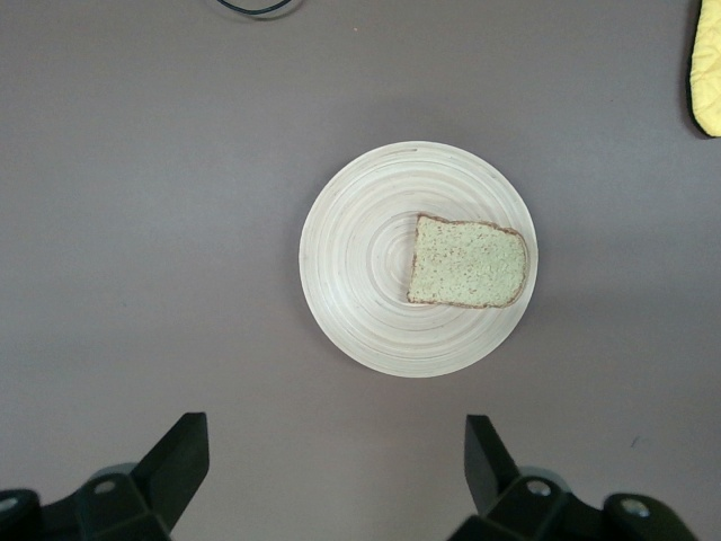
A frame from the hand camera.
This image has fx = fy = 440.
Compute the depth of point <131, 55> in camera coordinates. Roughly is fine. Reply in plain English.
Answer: The picture puts point <131, 55> at a depth of 57 centimeters.
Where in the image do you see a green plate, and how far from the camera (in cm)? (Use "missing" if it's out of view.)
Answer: missing
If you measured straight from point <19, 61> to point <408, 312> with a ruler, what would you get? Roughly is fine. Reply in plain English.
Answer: Measured in 3D, the distance from point <19, 61> to point <408, 312> is 62 centimeters.
